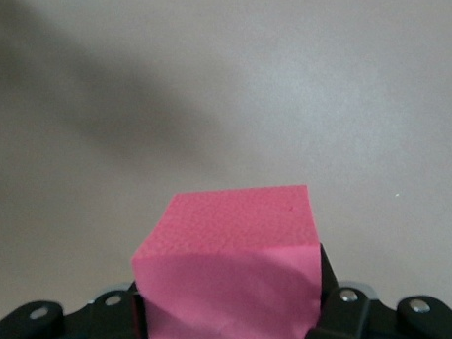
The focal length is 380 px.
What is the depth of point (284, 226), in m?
0.13
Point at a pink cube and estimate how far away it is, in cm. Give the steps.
Position in the image: (228, 265)
Endpoints: (133, 269), (320, 269)
Size in pixels = 320 − 133 = 187 px
Real size ≈ 5.7 cm
Distance = focal length × real size ÷ size in pixels = 380 × 5.7 ÷ 187 = 11.6 cm
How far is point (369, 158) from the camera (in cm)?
39.8
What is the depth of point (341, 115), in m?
0.39
